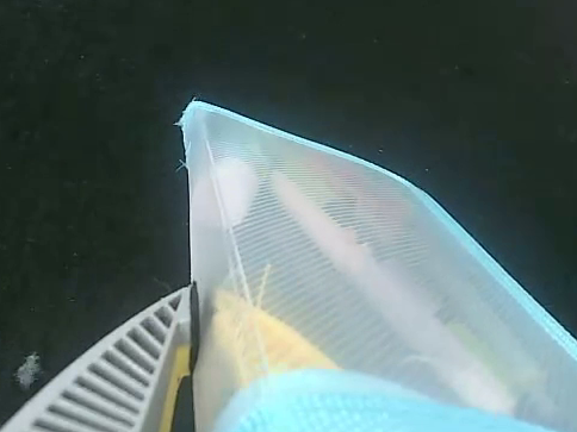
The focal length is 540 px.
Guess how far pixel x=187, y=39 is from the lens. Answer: 30.1 cm
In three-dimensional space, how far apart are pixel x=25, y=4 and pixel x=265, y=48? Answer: 13.0 cm
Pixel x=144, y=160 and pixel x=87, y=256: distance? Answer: 5.6 cm
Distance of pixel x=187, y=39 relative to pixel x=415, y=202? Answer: 15.2 cm
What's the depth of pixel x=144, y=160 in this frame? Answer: 26.5 cm
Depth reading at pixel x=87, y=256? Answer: 23.8 cm
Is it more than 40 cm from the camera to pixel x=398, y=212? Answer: no
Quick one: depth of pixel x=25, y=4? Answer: 27.9 cm
